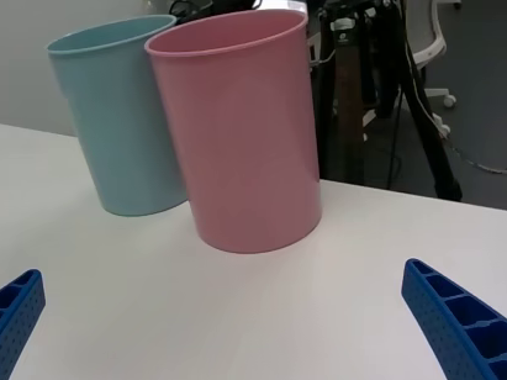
Q: Looking at this image, is the pink bin located at (238, 109) placed to the right or the left of the light blue bin located at (114, 98)?
A: right
Q: Looking at the gripper camera image, is the pink bin located at (238, 109) narrower than 9.9 centimetres? Reply YES or NO.
A: NO
